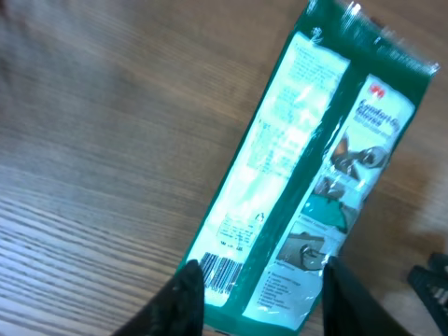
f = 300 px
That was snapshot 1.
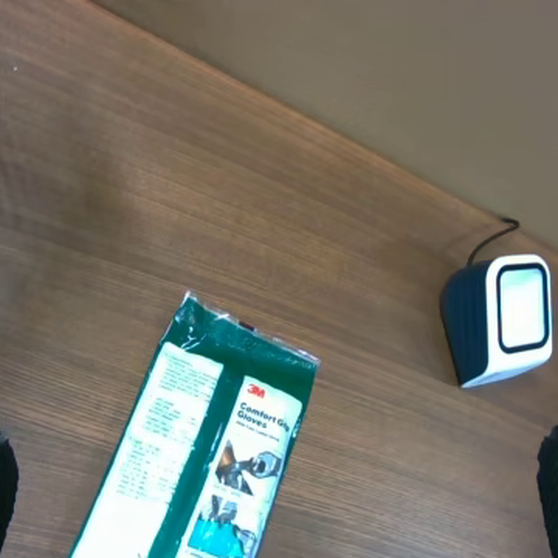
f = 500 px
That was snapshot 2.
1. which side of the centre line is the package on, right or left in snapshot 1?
right
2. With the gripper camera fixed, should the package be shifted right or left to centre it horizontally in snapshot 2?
right
